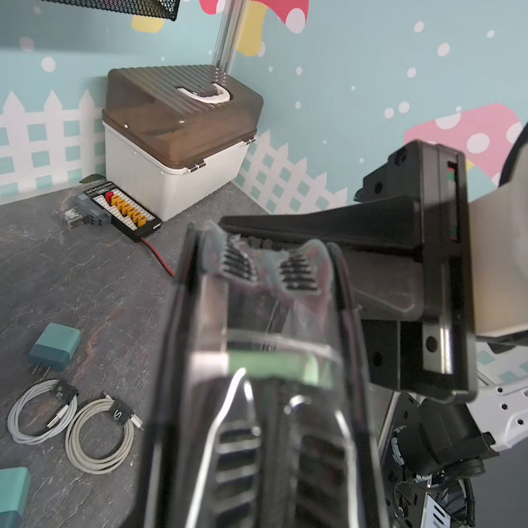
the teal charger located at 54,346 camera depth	14.7 inches
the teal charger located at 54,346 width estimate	1.9 inches
